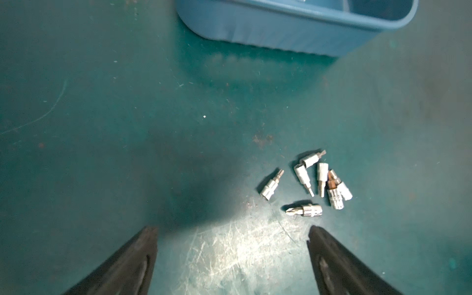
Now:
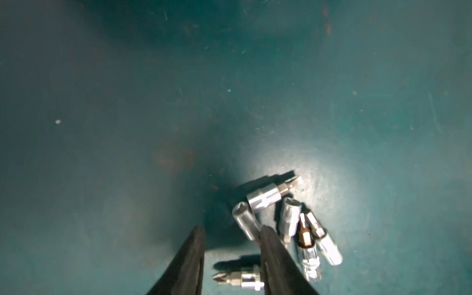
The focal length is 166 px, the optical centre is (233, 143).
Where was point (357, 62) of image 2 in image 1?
[339, 99]
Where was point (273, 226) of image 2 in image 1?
[313, 180]
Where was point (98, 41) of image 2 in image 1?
[229, 81]
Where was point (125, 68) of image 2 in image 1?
[240, 93]
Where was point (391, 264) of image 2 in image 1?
[375, 205]
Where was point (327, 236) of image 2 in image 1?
[342, 182]
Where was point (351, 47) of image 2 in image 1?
[335, 92]
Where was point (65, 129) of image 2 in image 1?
[208, 121]
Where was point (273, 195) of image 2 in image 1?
[315, 158]
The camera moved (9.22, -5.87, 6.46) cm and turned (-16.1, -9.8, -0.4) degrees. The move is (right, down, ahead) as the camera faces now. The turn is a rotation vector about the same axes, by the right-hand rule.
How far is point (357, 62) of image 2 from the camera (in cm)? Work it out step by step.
Same point in image 1: (339, 99)
Lens distortion: small, but non-square pixels can throw off triangulation
Depth by eye ≈ 9.2 cm
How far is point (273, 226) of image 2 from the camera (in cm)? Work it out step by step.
Same point in image 1: (313, 180)
Lens distortion: small, but non-square pixels can throw off triangulation
Depth by eye ≈ 10.2 cm
